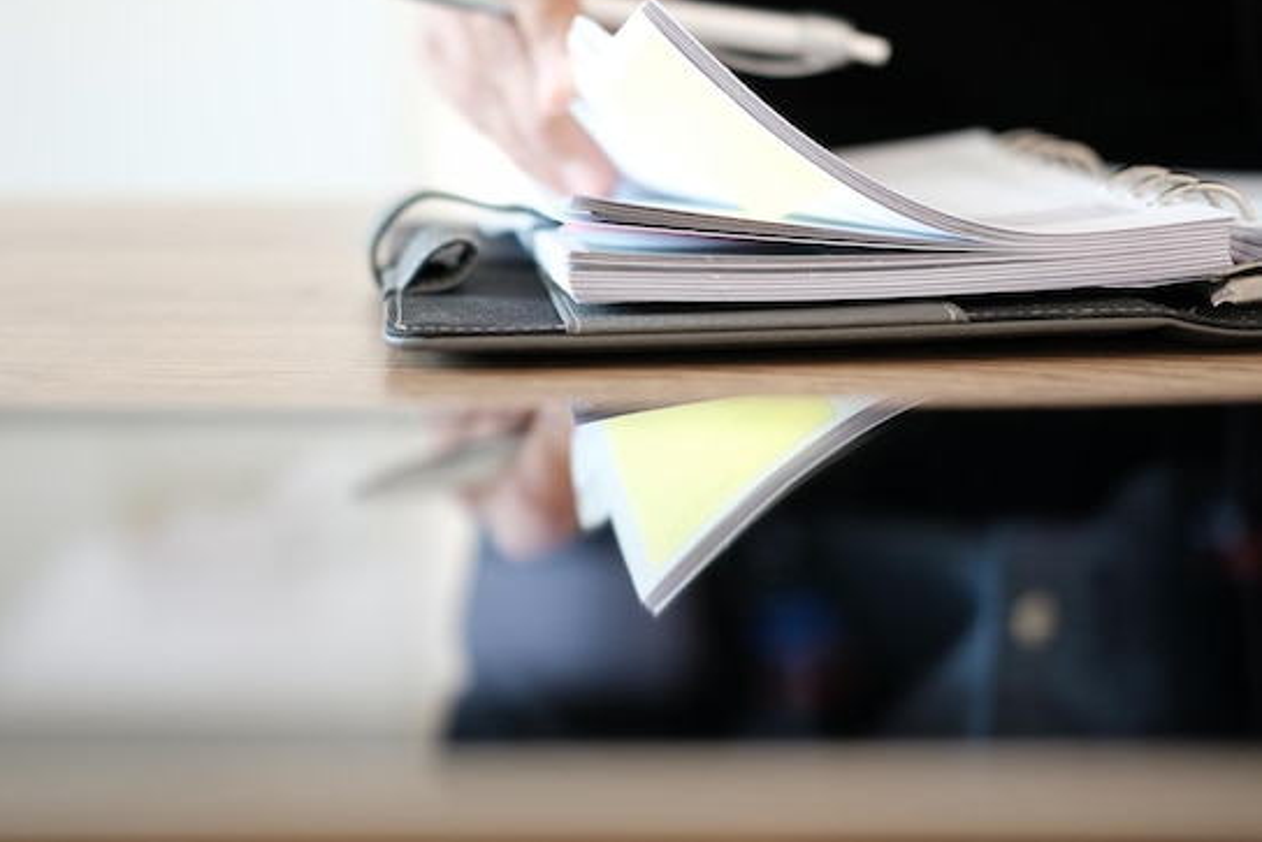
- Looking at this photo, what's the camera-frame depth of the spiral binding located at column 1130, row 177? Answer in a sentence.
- From the lens, the spiral binding located at column 1130, row 177 is about 0.538 m away.
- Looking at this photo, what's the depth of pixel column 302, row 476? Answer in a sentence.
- From the lens, pixel column 302, row 476 is about 0.443 m away.
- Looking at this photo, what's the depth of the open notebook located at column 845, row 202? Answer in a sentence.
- From the lens, the open notebook located at column 845, row 202 is about 0.497 m away.
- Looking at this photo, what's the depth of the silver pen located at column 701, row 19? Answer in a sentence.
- From the lens, the silver pen located at column 701, row 19 is about 0.632 m away.
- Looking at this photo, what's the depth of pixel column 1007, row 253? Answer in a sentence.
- From the lens, pixel column 1007, row 253 is about 0.499 m away.
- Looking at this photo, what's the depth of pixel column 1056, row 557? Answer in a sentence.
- From the lens, pixel column 1056, row 557 is about 0.407 m away.
